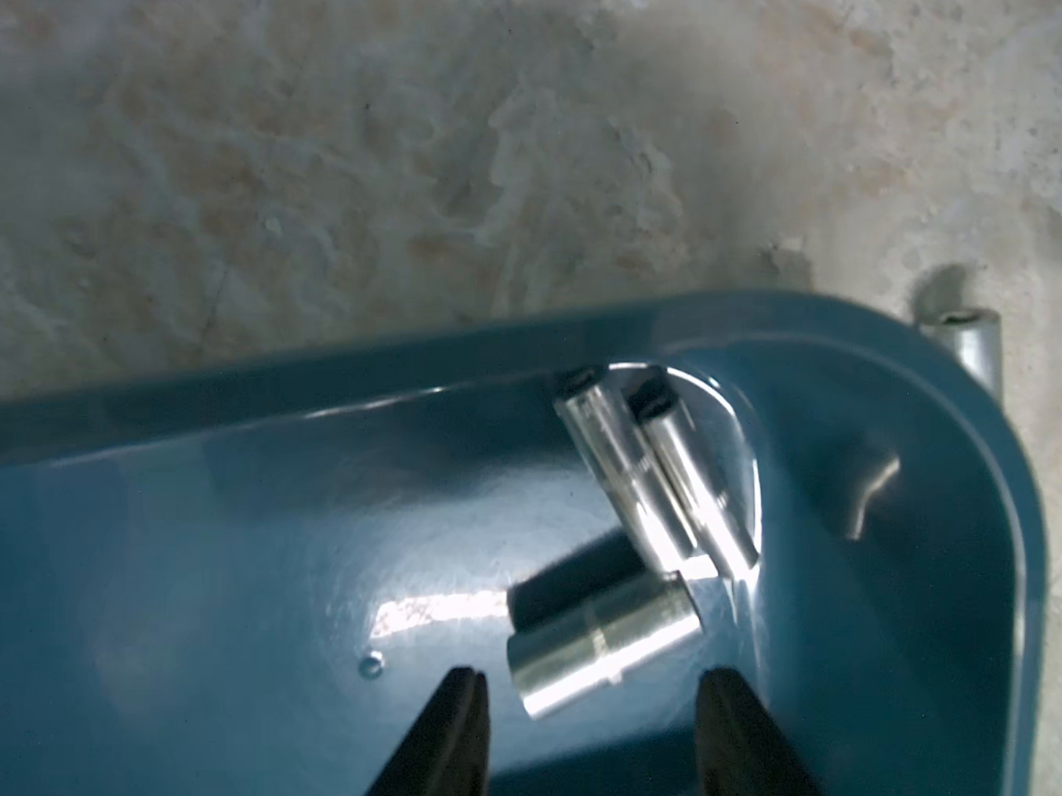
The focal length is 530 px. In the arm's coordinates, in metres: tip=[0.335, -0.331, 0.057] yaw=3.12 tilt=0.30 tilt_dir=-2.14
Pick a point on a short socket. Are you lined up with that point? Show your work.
Short socket: pixel (603, 638)
Spot straight below the gripper: (566, 560)
Error right in the image ≈ 0.007 m
Error up in the image ≈ -0.013 m
Image right, in the arm's axes = (cos(yaw), sin(yaw)) = (cos(3.12), sin(3.12)) = (-1.000, 0.022)
Image up, in the arm's axes = (-sin(yaw), cos(yaw)) = (-0.022, -1.000)
Move = error right × image right + error up × image up = 0.007 × (-1.000, 0.022) + (-0.013) × (-0.022, -1.000) = (-0.007, 0.013) m
Goal = tip + move = (0.335, -0.331) + (-0.007, 0.013) = (0.328, -0.318) m
Length of the move = √((-0.007)² + 0.013²) = 0.015 m
Lined up (within 0.02 m)? 0.015 < 0.02, so yes
